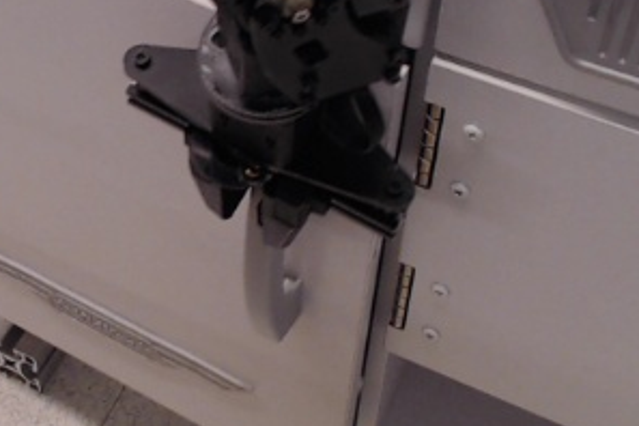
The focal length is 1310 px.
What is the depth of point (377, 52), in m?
0.343
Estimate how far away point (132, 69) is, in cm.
42.7
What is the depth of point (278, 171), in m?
0.428
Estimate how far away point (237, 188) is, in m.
0.469
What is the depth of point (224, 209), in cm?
46.6
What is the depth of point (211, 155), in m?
0.428
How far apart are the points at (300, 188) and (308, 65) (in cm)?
9.1
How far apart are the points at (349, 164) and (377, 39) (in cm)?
7.8
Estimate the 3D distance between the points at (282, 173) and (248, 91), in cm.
6.8
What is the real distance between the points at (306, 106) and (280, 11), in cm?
6.6
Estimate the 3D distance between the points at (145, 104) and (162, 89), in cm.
2.2
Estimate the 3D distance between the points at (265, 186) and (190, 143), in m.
0.028
